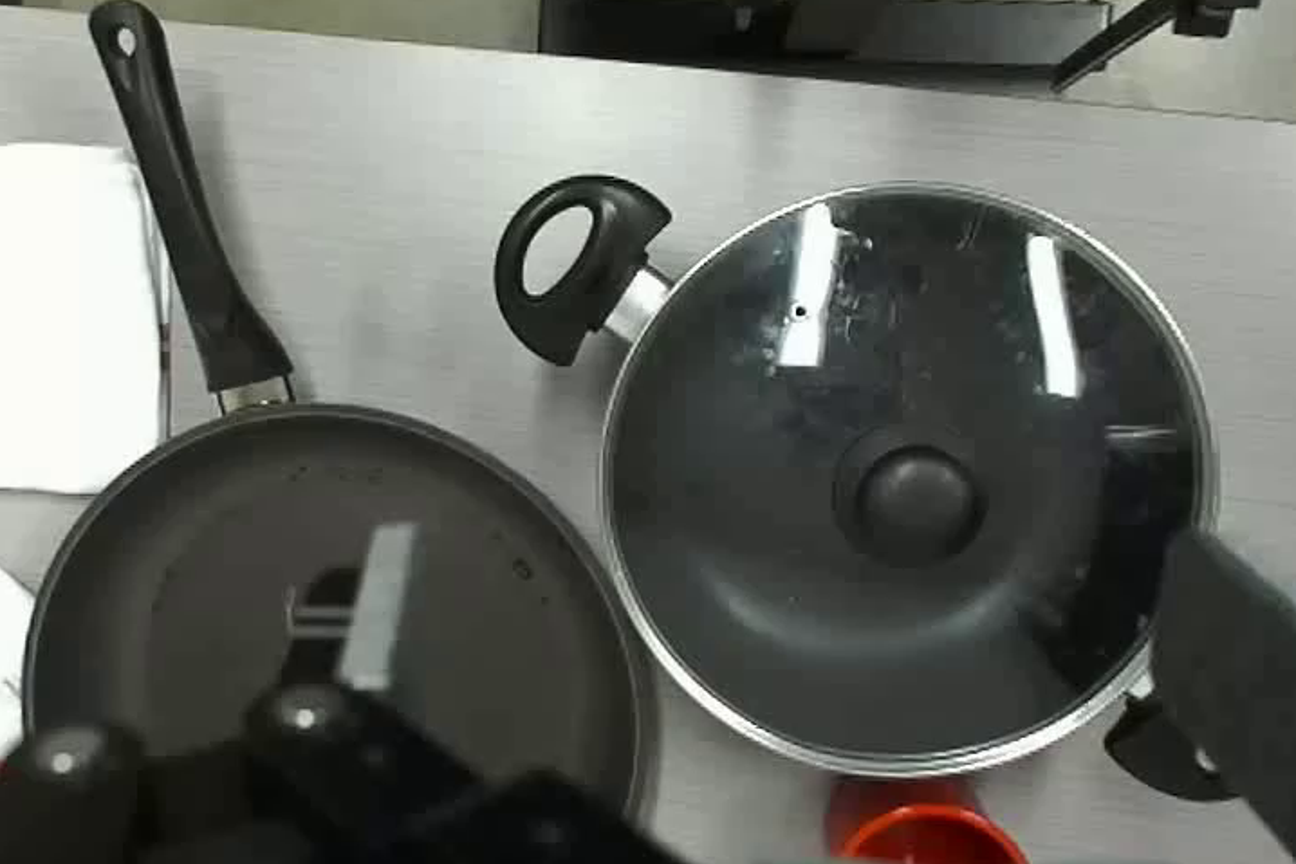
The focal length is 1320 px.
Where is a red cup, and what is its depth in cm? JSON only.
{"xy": [897, 823], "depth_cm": 63.1}
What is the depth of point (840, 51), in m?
1.229
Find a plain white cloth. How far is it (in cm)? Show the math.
Location: (24, 303)
Edge pixels: (22, 145), (22, 487)
Apparent size = 487 − 145 = 342 px
Real size ≈ 17.9 cm
Depth = focal length × real size ÷ apparent size = 1320 × 17.9 ÷ 342 = 69.1 cm
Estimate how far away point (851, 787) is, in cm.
65.7
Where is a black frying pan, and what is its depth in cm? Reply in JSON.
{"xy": [248, 507], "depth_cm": 69.2}
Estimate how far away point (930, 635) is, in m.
0.615
